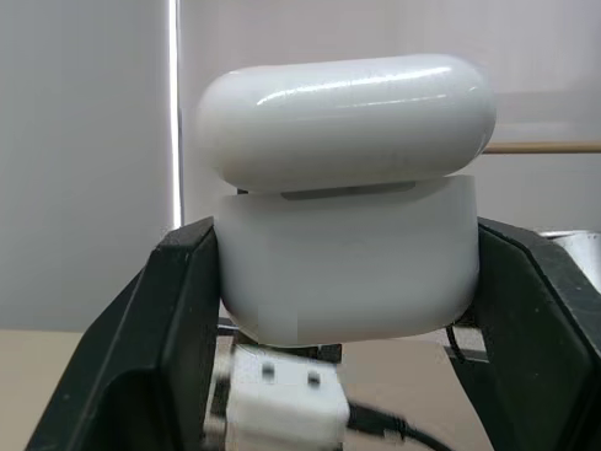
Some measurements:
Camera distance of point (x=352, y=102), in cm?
I'd estimate 7.4 cm.
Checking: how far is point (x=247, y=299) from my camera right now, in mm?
Maybe 89 mm.
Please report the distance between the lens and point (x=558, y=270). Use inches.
Roughly 2.8 in.
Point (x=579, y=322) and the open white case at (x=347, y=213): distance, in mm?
~40 mm
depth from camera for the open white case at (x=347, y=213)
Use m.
Approximately 0.087 m.
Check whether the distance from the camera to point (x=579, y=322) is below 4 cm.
No.
